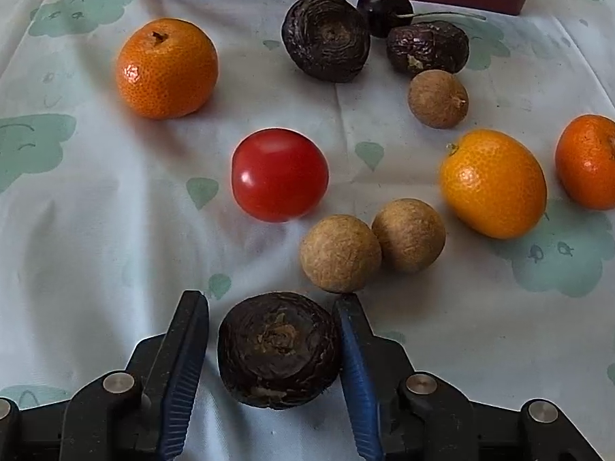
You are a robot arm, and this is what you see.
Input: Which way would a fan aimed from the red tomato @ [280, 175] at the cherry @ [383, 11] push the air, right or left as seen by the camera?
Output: Right
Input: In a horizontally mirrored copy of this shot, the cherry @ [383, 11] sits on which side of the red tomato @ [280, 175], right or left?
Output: Left
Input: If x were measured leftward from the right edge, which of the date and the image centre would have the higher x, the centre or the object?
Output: The centre
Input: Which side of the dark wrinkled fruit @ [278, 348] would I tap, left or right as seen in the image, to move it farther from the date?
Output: Right
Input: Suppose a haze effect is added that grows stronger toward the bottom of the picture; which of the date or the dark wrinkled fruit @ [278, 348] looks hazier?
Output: The dark wrinkled fruit
